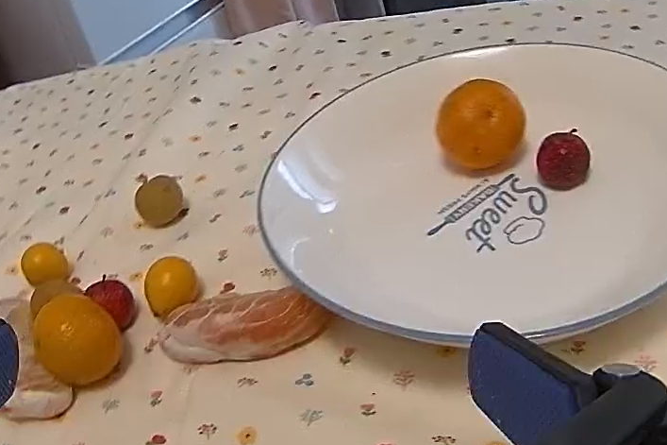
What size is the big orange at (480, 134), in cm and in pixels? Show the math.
Real span ≈ 4.2 cm
Edge pixels: (480, 78), (480, 169)
Span in pixels = 169 - 78 = 91 px
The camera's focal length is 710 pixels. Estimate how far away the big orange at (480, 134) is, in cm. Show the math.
Depth = focal length * real span / span in pixels = 710 * 4.2 / 91 = 32.8 cm
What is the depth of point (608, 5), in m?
0.449
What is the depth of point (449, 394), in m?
0.230
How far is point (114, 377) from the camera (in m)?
0.289
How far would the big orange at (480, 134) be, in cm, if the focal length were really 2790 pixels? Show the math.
Depth = focal length * real span / span in pixels = 2790 * 4.2 / 91 = 128.8 cm
